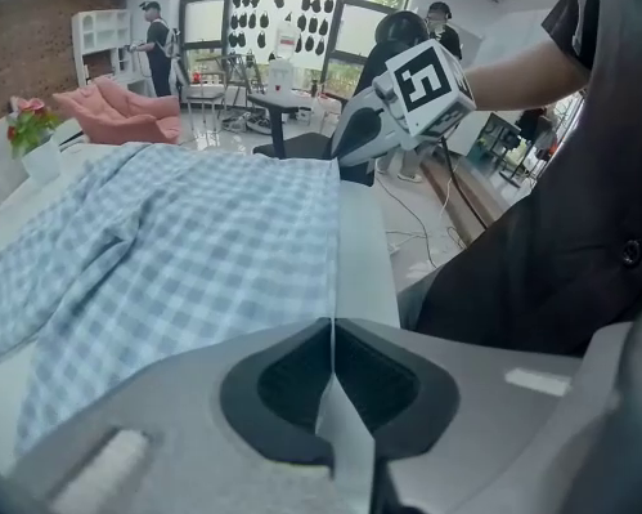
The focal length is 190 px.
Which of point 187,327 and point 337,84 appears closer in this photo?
point 187,327

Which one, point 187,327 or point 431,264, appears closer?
point 187,327

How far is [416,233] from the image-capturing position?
138.5cm

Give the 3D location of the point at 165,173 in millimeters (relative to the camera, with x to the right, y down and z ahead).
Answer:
(-201, -98, 196)

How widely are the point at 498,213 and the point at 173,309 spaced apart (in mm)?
2267

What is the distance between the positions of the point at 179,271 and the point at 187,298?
0.025 metres

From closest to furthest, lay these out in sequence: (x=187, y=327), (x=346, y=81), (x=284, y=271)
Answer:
(x=187, y=327) → (x=284, y=271) → (x=346, y=81)

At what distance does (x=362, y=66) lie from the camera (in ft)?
6.559

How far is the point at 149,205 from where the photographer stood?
0.534 feet

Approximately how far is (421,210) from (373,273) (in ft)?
5.555

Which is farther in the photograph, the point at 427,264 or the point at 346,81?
the point at 346,81

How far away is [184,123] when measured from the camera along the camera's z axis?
198.0 centimetres

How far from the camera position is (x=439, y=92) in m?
0.116

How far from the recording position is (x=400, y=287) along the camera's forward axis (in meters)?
1.108

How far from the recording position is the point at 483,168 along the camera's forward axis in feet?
6.766

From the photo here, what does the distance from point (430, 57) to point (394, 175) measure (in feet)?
6.575

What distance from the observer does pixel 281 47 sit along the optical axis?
60.91 inches

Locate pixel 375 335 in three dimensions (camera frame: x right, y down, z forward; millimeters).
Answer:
(25, 37, 88)

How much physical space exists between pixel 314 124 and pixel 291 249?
2.915m

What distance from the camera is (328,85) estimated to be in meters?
2.282

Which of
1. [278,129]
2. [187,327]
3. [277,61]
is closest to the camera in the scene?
[187,327]

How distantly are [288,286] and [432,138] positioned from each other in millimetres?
223

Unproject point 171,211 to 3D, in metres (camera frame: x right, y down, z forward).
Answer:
(-0.152, -0.040, 0.167)
